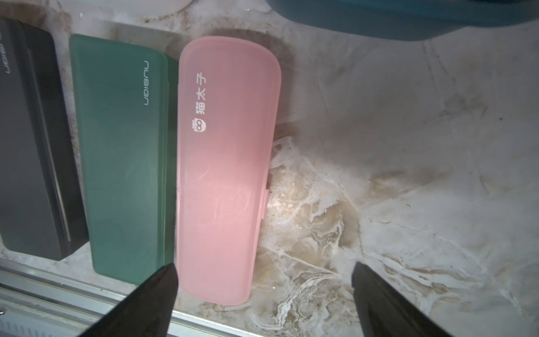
Tell me the sideways distance I'd have to cover to line up with the pink case at pixel (227,163). Measure in mm.
31 mm left or so.
What is the distance between the camera and the pink case at pixel (227,163)? Measure in mm.
147 mm.
Homework: given the wrist camera view, must the robot's hand move up or down to point directly at the pink case at pixel (227,163)?
Nudge it up.
